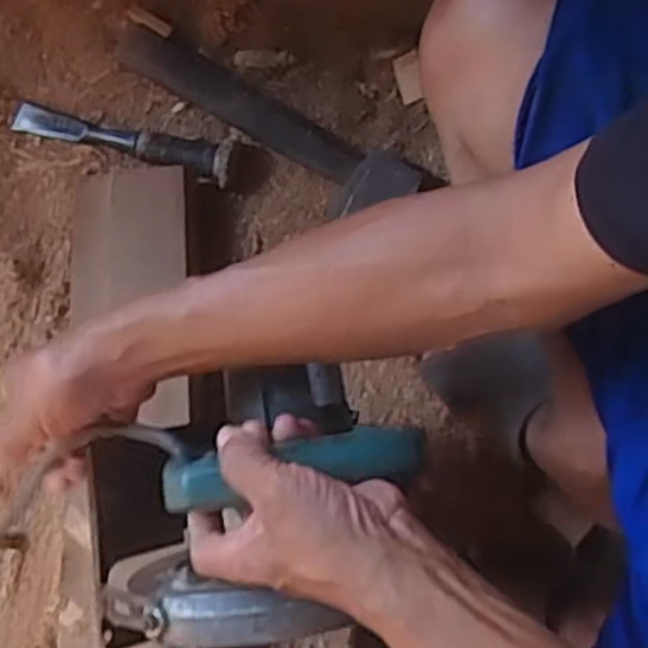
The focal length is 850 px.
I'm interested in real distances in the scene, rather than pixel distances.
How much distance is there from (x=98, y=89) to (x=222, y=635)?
55.5 centimetres

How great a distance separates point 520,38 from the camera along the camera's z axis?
0.45 m

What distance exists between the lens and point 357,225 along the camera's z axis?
0.44m

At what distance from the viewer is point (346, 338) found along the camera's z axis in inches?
18.40

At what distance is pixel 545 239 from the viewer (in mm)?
399

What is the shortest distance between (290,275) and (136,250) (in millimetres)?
295

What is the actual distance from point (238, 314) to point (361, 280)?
0.08 m

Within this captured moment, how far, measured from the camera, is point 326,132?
822 millimetres

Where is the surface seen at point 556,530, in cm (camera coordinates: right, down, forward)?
(18.8, 16.1, 73.3)

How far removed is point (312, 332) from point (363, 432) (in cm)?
8.3

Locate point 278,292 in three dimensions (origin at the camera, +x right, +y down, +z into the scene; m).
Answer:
(-0.025, -0.020, 0.463)

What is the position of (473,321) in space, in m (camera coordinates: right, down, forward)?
(0.076, -0.004, 0.442)

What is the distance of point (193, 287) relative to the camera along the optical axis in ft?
1.59

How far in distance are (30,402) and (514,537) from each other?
419mm

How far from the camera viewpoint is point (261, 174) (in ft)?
2.70

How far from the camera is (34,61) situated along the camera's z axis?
2.723ft

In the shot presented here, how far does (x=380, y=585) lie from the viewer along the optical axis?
42.7 cm

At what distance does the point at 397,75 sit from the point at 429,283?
460 millimetres
